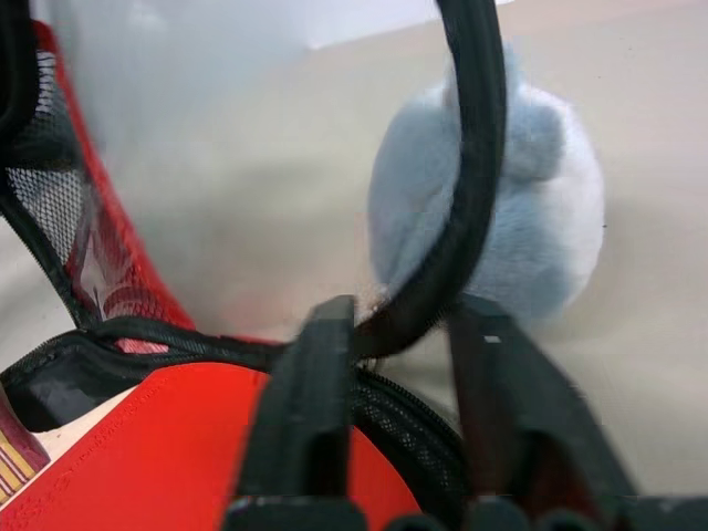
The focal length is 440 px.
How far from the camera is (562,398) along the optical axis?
0.068 metres

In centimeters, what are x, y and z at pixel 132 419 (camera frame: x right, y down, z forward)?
(-6.3, 4.5, 12.5)

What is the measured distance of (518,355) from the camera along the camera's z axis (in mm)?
74

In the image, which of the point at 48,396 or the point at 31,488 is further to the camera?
the point at 48,396

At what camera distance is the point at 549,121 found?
0.339 ft

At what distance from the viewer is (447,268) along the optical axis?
92 mm

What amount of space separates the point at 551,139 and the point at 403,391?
0.072 metres

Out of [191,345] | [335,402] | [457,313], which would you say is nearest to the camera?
[335,402]

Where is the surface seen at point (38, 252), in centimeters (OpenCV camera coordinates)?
(-13.8, -0.6, 19.0)

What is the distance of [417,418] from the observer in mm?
107

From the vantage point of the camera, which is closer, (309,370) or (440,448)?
(309,370)

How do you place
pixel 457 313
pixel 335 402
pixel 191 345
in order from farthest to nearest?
pixel 191 345 → pixel 457 313 → pixel 335 402

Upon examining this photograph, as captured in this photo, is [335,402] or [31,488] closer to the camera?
[335,402]

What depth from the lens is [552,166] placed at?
10.5cm

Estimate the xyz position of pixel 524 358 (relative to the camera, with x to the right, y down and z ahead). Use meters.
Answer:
(0.030, 0.016, 0.074)

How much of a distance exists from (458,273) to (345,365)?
0.034 metres

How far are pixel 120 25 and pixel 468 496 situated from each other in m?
0.265

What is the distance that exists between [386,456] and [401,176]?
0.070 metres

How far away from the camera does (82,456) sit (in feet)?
0.399

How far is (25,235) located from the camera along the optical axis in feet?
0.613

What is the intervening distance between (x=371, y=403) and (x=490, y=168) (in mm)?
64

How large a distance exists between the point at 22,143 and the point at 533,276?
0.643ft

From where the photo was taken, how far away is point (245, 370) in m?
0.131
